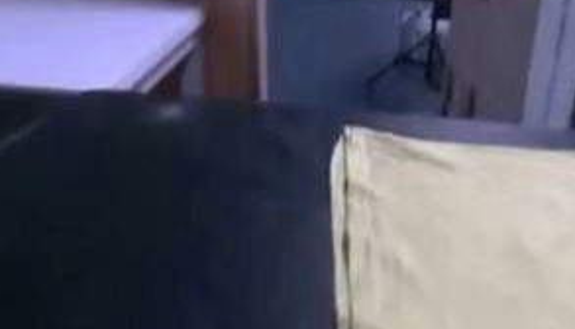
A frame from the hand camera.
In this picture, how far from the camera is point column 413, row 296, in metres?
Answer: 0.405 metres.
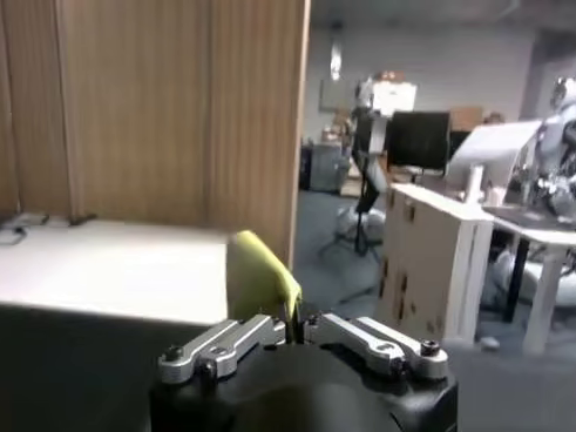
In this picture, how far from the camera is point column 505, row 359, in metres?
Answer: 0.616 metres.
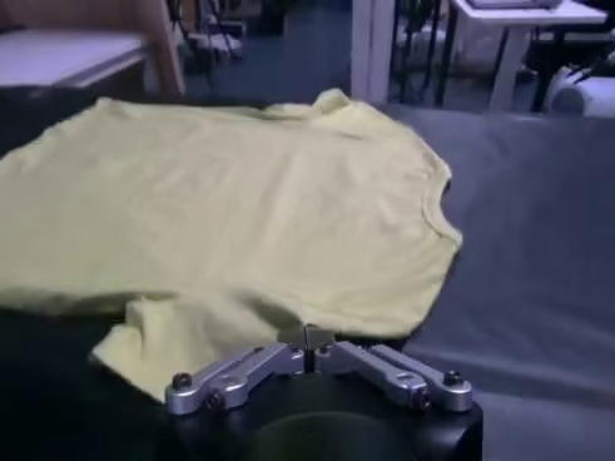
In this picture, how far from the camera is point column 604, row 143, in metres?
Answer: 0.581 metres.
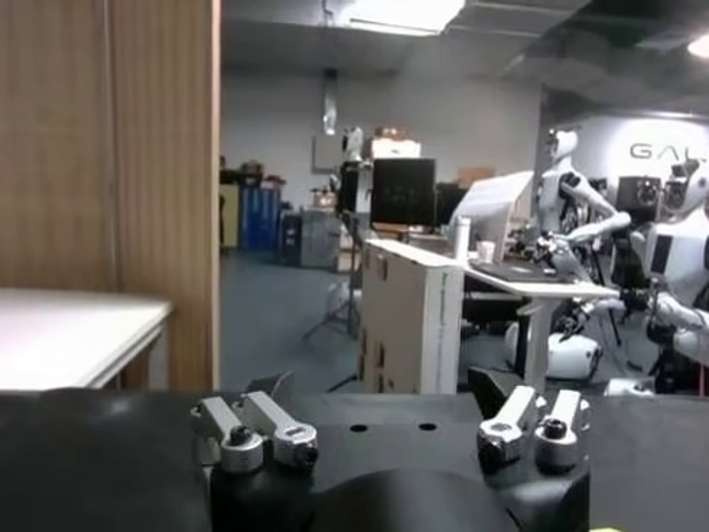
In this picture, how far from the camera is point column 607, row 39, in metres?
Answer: 5.331 metres.
